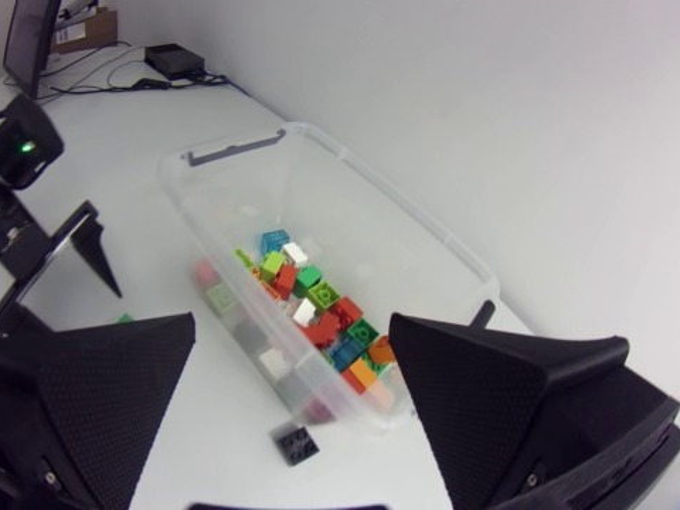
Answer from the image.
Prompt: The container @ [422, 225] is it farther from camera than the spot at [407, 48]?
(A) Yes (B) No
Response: B

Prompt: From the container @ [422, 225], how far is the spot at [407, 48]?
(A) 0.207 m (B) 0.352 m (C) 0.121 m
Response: B

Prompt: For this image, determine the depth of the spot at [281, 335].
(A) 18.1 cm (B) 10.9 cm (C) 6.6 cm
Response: A

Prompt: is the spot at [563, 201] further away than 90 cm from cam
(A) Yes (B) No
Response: B

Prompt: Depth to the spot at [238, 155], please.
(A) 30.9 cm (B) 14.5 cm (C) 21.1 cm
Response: A

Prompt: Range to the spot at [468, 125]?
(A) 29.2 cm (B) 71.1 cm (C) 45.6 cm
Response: C

